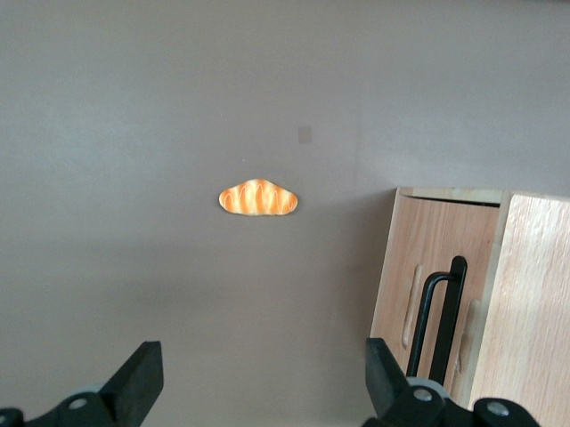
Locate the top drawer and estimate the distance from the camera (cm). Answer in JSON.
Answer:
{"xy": [473, 268], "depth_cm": 34.7}

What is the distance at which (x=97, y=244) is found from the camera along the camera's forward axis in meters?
0.633

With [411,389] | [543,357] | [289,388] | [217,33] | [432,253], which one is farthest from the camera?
[289,388]

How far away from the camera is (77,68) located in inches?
23.74

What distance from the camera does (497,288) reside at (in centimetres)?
30.6

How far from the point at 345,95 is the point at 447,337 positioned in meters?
0.427

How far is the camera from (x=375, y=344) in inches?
5.41

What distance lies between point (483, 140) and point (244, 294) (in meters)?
0.518

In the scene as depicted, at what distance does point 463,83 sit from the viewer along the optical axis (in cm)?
61.0

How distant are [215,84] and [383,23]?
31.2 centimetres

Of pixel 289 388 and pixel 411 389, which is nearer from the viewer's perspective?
pixel 411 389

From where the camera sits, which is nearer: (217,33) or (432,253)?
(432,253)

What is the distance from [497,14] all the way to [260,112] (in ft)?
1.463

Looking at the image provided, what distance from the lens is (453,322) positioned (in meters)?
0.367

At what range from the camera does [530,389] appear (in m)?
0.315

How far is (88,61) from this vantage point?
0.602 meters

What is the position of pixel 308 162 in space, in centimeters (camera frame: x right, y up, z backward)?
(3.8, 10.1, -62.1)

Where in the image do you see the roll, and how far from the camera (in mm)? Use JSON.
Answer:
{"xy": [258, 198], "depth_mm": 590}

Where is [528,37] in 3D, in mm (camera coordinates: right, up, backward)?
(422, 317, -603)
